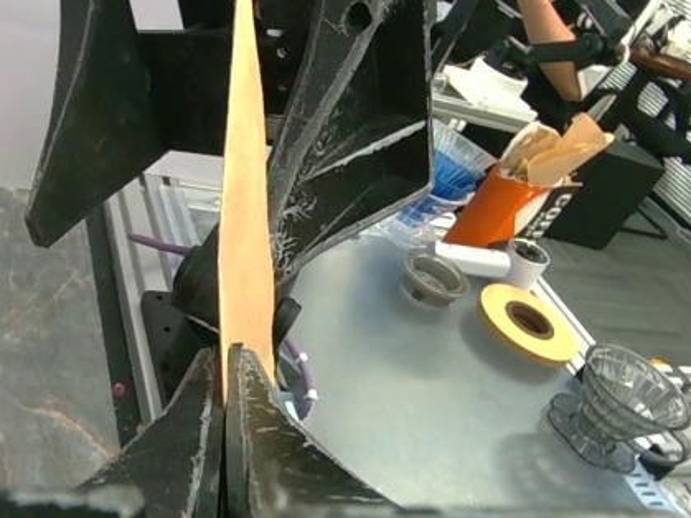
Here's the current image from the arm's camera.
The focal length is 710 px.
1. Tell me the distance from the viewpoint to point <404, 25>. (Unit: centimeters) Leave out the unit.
21.4
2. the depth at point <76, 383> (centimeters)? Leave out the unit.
51.8
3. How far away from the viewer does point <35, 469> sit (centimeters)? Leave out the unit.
44.6
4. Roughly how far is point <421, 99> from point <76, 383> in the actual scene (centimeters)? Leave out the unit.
39.8
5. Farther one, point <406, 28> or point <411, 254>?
point <411, 254>
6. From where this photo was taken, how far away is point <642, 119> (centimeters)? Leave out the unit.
367.8
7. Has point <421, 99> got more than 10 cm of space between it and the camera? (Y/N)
Y
